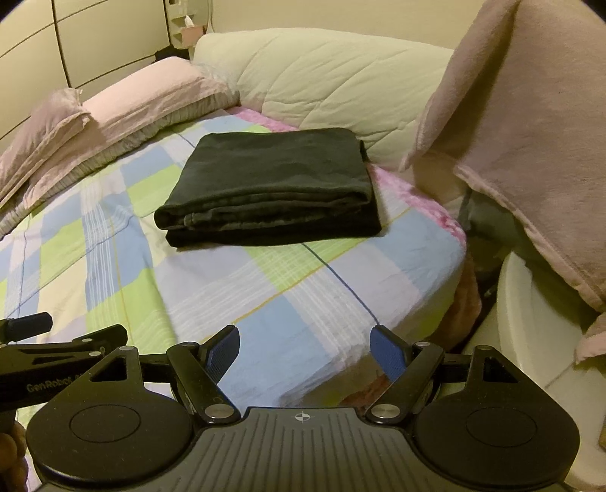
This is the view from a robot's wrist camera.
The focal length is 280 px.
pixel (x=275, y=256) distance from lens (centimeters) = 39.9
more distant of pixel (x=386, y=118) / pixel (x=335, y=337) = pixel (x=386, y=118)
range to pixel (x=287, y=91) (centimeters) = 64.7
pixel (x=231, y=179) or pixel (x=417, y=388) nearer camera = pixel (x=417, y=388)
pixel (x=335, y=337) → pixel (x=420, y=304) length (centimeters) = 12.6
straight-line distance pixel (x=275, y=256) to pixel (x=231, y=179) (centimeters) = 15.5
